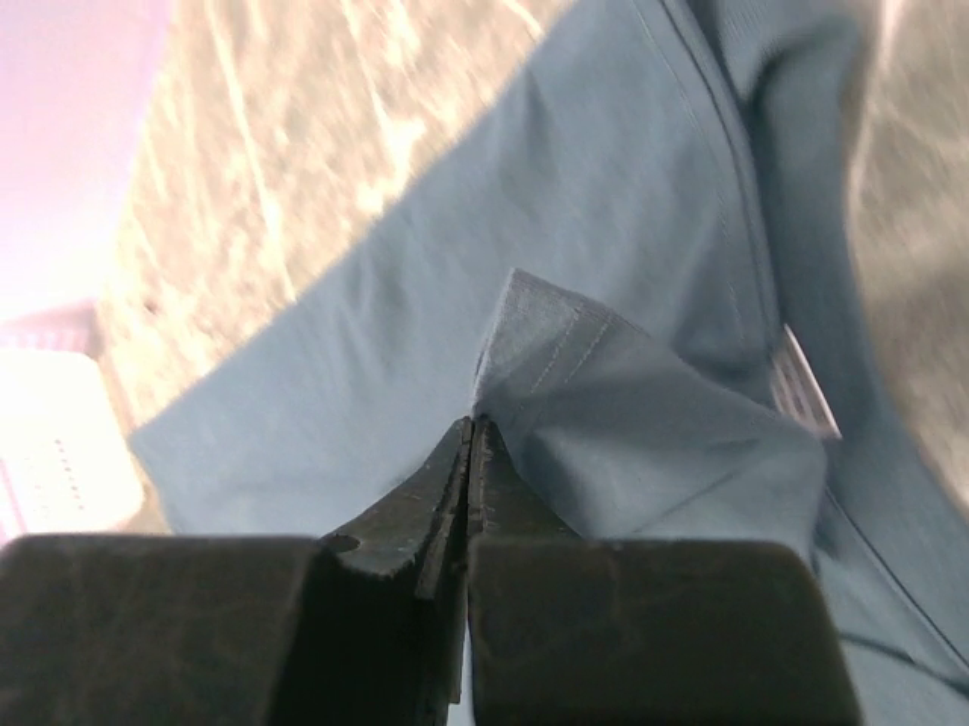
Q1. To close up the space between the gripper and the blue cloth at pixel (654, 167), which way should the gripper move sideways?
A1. right

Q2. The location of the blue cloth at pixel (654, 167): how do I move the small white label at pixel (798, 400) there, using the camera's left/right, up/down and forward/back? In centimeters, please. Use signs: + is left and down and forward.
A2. [3.4, -6.5, 1.4]

